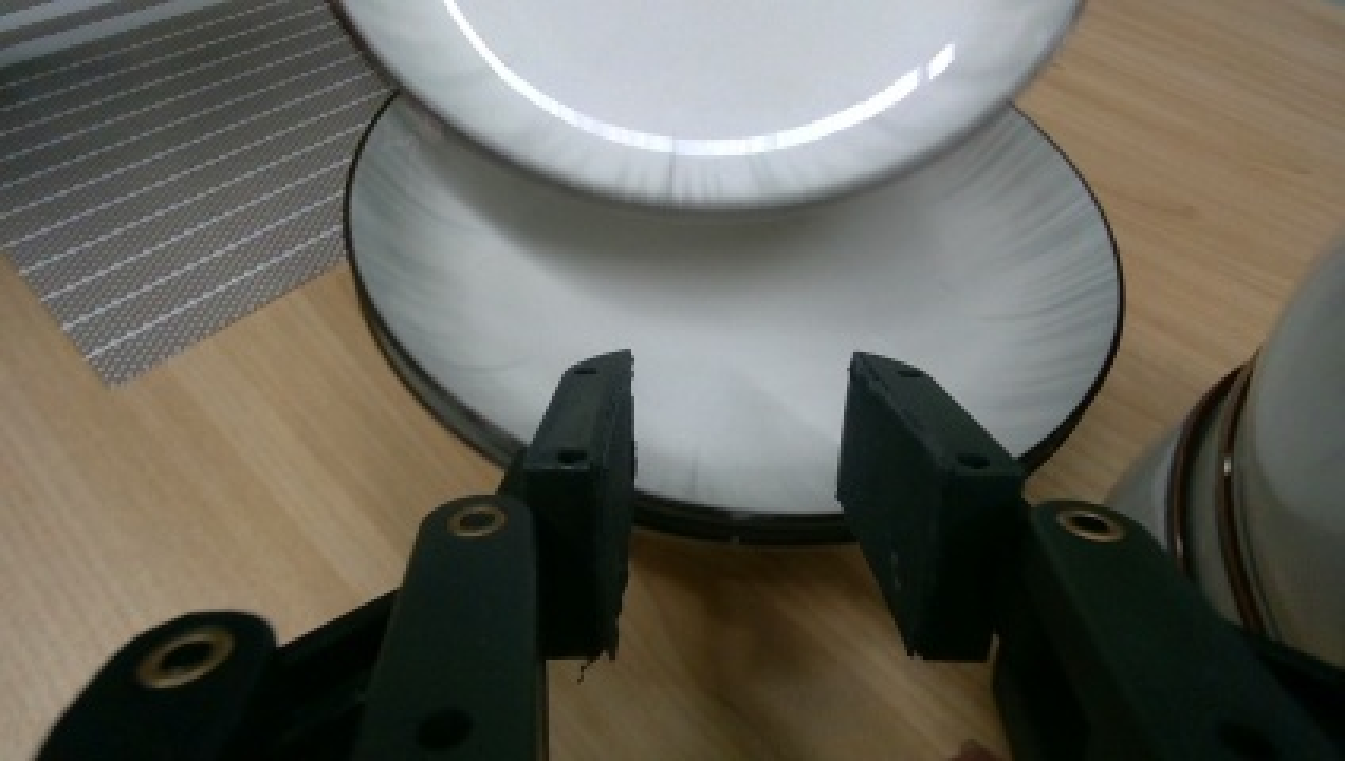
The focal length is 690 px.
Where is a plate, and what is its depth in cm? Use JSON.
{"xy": [950, 271], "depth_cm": 18.5}
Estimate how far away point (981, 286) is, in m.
0.179
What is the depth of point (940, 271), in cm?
18.6
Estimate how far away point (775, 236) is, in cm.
19.3
